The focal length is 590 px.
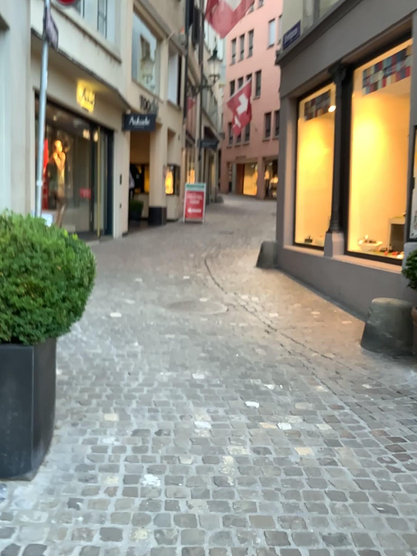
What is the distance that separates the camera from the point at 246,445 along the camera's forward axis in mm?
3028

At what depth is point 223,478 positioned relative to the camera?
8.75 ft

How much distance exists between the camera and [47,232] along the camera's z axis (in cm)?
267

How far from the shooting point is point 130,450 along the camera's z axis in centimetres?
289

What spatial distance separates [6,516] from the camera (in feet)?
7.45

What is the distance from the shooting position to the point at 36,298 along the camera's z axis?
2.44 meters

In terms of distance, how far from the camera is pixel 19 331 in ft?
7.98

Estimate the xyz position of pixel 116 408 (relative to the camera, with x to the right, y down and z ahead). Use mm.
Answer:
(-528, 749, 3397)

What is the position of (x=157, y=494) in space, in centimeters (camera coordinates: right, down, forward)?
(-21, 91, 249)

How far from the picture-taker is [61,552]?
6.81ft

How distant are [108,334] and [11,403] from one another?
235 centimetres

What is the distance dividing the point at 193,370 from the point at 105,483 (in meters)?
1.67

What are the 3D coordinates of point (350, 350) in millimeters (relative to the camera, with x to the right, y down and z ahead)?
(1156, 592, 4834)

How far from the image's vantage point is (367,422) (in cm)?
344

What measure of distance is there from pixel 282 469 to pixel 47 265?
4.68ft
